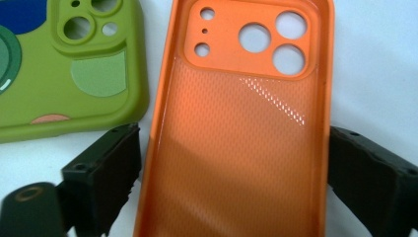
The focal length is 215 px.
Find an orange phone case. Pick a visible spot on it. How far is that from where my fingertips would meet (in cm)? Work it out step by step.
Where the fingertips would meet: at (226, 131), depth ≈ 11.2 cm
Orange phone case: at (236, 122), depth ≈ 8.9 cm
Forward = object depth − fingertip depth = 8.9 − 11.2 = -2.3 cm
Right of the fingertips ≈ 0.3 cm
Down from the fingertips ≈ -0.5 cm
Total distance = √(forward² + right² + down²) = √((-2.3)² + 0.3² + (-0.5)²) = 2.4 cm
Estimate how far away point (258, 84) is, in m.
0.091
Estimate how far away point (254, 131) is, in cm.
8.8
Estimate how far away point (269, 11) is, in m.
0.109
